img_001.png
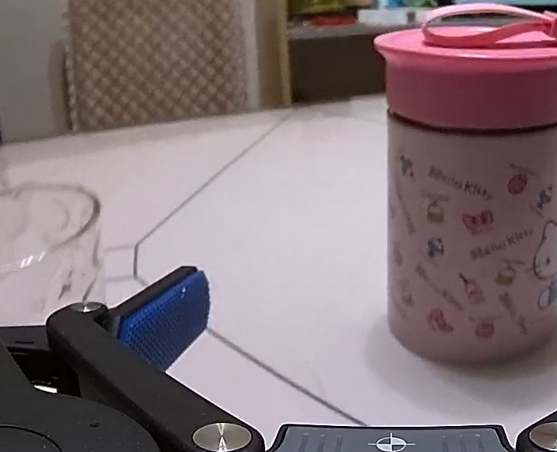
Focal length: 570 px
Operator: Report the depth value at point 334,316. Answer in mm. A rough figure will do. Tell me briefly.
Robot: The distance from the camera to point 334,316 is 296 mm.
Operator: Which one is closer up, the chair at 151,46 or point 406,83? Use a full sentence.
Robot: In this photo, of the chair at 151,46 and point 406,83, the one closer to the camera is point 406,83.
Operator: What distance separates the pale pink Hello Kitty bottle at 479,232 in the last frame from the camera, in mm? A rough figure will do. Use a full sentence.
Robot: The distance from the camera to the pale pink Hello Kitty bottle at 479,232 in the last frame comes out to 215 mm.
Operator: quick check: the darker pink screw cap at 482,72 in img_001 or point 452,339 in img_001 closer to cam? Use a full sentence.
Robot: Comparing the darker pink screw cap at 482,72 in img_001 with point 452,339 in img_001, the nearer to the camera is the darker pink screw cap at 482,72 in img_001.
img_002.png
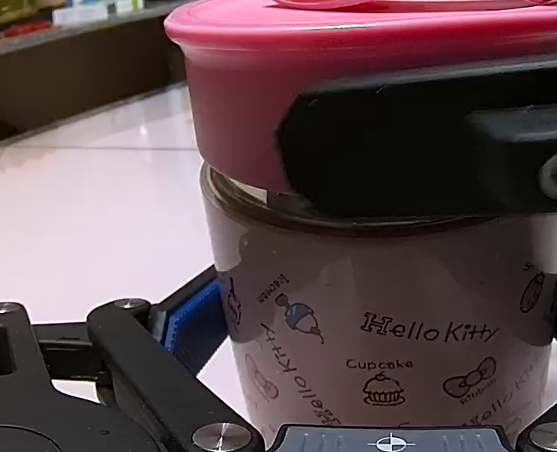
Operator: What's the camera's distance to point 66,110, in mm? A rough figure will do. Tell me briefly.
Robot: The distance from the camera to point 66,110 is 1201 mm.
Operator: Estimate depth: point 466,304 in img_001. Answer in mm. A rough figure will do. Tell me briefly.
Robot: The camera depth at point 466,304 in img_001 is 231 mm.
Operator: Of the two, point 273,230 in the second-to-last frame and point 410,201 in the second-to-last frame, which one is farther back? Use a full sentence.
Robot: Between point 273,230 in the second-to-last frame and point 410,201 in the second-to-last frame, the object deeper in the scene is point 273,230 in the second-to-last frame.
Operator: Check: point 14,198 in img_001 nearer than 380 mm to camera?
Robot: yep
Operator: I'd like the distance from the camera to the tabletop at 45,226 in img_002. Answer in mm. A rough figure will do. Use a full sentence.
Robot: Measured from the camera, the tabletop at 45,226 in img_002 is 359 mm away.
